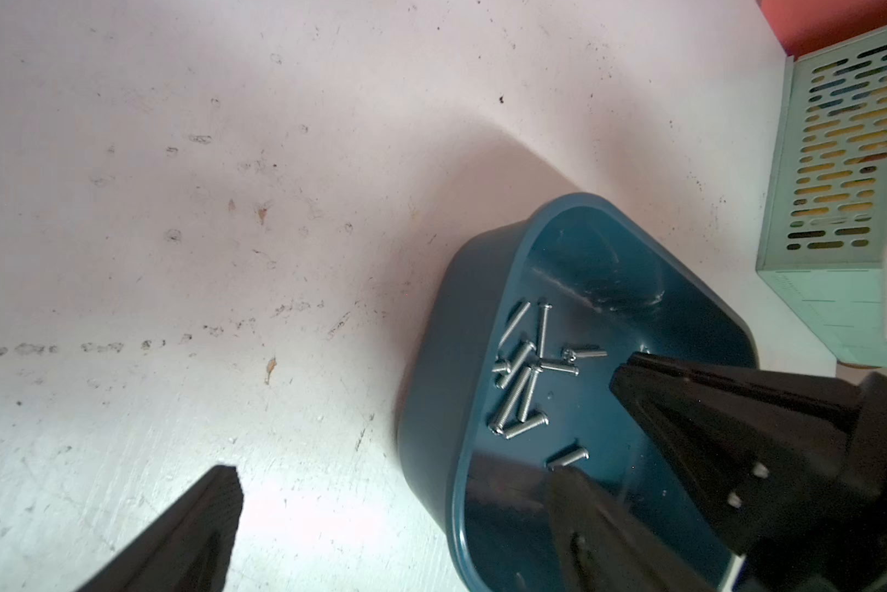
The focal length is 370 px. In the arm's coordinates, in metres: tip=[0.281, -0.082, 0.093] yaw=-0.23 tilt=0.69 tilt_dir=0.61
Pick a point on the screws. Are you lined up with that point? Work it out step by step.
Screws: at (521, 382)
Spot straight below the gripper: (303, 403)
Gap right in the image ~ 0.133 m
Gap up in the image ~ -0.006 m (measured parallel to the ground, though from here the point appears above the landing spot)
Image right, in the arm's axes = (cos(yaw), sin(yaw)) = (cos(-0.23), sin(-0.23)) = (0.974, -0.228)
Image up, in the arm's axes = (-sin(yaw), cos(yaw)) = (0.228, 0.974)
Move = gap right * image right + gap up * image up = 0.133 * (0.974, -0.228) + (-0.006) * (0.228, 0.974) = (0.128, -0.036) m
New position = tip + move = (0.281, -0.082) + (0.128, -0.036) = (0.409, -0.118) m
Distance to move = sqrt(0.128**2 + (-0.036)**2) = 0.133 m
Lined up (within 0.02 m)? 0.133 >= 0.02, so no
